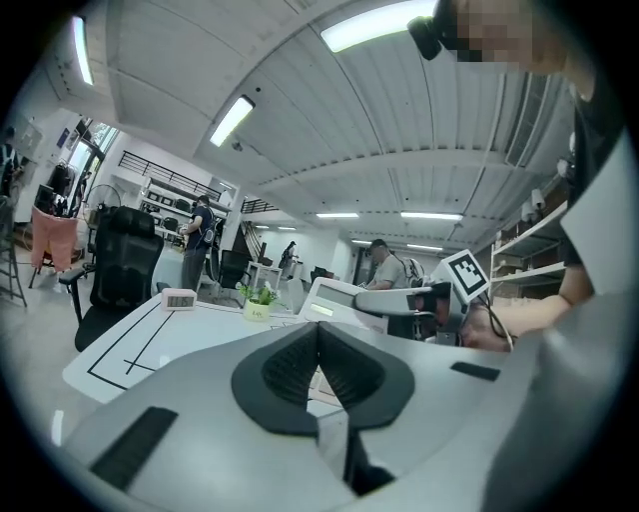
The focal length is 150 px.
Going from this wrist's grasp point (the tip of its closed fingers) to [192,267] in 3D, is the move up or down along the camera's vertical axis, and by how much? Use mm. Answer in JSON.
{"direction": "down", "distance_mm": 142}

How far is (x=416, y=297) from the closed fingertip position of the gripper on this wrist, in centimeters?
12.1

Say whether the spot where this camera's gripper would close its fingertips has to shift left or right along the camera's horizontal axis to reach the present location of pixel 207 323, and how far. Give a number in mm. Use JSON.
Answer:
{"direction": "left", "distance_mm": 418}

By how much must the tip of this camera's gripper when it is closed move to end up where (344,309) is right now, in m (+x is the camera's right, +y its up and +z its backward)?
(0.025, -0.017, -0.066)

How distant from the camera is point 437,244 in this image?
14.012 ft

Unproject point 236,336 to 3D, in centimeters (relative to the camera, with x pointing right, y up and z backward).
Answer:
(-28.3, -29.2, -44.5)

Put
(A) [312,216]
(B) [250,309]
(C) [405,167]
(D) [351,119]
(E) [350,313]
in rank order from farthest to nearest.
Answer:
1. (A) [312,216]
2. (C) [405,167]
3. (D) [351,119]
4. (B) [250,309]
5. (E) [350,313]

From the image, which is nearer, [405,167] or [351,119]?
[351,119]

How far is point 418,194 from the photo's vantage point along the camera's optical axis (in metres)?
2.548

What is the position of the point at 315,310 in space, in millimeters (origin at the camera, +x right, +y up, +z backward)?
(-4, -70, -174)

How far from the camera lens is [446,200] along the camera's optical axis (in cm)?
236.8

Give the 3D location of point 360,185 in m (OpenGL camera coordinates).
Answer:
(0.870, 1.348, -2.850)

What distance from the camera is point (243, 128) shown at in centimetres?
182.9

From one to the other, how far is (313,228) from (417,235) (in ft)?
12.022

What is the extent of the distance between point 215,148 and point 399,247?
593.3 cm

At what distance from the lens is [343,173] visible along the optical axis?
242.8 cm

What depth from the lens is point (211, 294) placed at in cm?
248.5

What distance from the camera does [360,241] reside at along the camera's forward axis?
5.195 metres

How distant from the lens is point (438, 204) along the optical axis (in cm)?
260.0

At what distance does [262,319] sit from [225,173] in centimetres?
379.5

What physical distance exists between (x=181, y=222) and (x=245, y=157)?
1811 mm

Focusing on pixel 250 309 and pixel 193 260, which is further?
pixel 193 260

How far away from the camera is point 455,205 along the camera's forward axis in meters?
2.379

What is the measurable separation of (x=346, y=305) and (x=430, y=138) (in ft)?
7.600

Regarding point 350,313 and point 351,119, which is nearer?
point 350,313

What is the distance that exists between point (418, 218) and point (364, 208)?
1443 mm

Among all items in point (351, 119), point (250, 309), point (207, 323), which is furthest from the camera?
point (351, 119)
